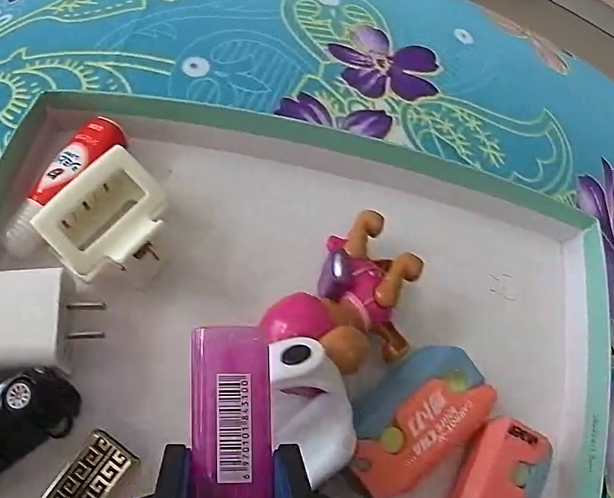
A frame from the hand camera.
1. How much farther than the white charger at (13, 318) is the tray at (581, 262) from the camera? (Unit: inches) No need to be exact.
3 inches
2. Tell me how far into the scene the point at (0, 266) sits, measured from the camera. (Unit: inches) No need to be exact.
8 inches
3. For this image, determine the depth of the black toy car at (0, 424). (Unit: inches) No need to be exact.
6 inches
4. For the cream plug adapter at (105, 213) and the purple lighter at (231, 447), whose distance to the camera is larger?
the cream plug adapter
5. Is it the case that the red-white tube at (72, 160) lies farther from the camera than the teal flowered cloth at (148, 12)? Return a boolean.
false
6. If I'm looking through this camera, how far away is the point at (277, 269)? (Unit: inches) No need to be exact.
9 inches
7. How far apart, point to point, are the black toy car at (0, 424) and the tray at (581, 262)? (Unit: inches) No need to be exact.
11 inches
